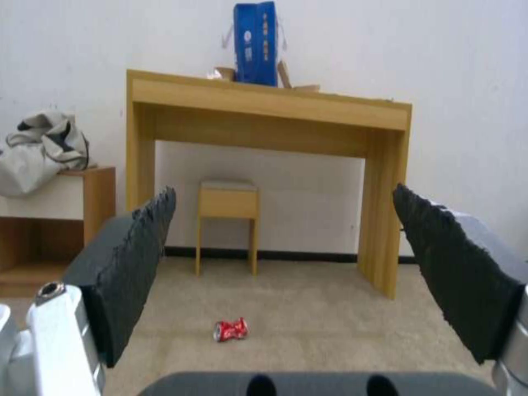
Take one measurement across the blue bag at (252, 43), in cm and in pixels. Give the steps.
True size ≈ 21.5 cm
Edges: (234, 44), (277, 43)
Apparent size = √((277 − 234)² + (44 − 43)²) = 43 px
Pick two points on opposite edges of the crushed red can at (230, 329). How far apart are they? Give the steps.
True size ≈ 12.7 cm
Edges: (213, 333), (246, 327)
Apparent size = √((246 − 213)² + (333 − 327)²) = 34 px
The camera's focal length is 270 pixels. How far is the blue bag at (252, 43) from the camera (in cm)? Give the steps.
Distance from the camera = focal length × true size ÷ apparent size = 270 × 21.5 ÷ 43 = 135.0 cm
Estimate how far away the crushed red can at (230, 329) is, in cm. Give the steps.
Distance from the camera = focal length × true size ÷ apparent size = 270 × 12.7 ÷ 34 = 100.9 cm
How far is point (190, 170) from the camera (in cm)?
170.2
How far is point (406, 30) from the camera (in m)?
1.754
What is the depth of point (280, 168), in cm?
177.6
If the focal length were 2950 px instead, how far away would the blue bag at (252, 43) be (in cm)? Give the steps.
Distance from the camera = focal length × true size ÷ apparent size = 2950 × 21.5 ÷ 43 = 1475.0 cm
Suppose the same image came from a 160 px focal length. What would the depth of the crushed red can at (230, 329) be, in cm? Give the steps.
Distance from the camera = focal length × true size ÷ apparent size = 160 × 12.7 ÷ 34 = 59.8 cm
